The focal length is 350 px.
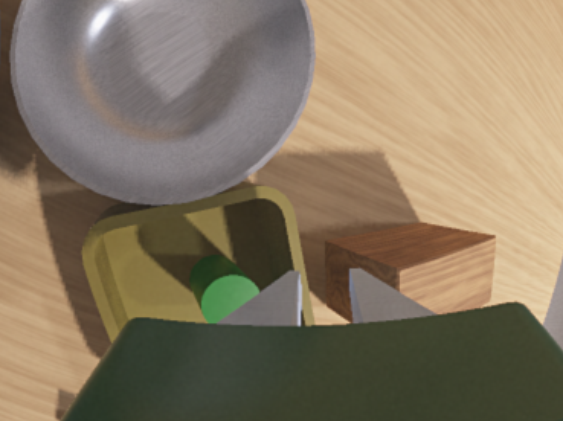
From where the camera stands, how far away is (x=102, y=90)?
7.12 inches

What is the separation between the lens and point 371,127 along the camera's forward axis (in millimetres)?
264

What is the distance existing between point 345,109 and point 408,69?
8.1 cm

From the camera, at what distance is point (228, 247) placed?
0.229 meters

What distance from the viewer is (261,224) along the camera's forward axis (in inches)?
9.28

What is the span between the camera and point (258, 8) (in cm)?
18.8

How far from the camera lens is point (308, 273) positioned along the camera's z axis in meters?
0.259

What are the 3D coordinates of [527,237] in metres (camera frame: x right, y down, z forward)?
(0.334, 0.050, 0.392)

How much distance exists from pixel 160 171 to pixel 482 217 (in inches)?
13.03

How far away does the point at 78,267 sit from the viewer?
0.194m

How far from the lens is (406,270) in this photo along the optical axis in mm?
186

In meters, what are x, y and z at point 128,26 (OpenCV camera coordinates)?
(-0.099, -0.110, 0.180)

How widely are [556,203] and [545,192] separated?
5.4cm
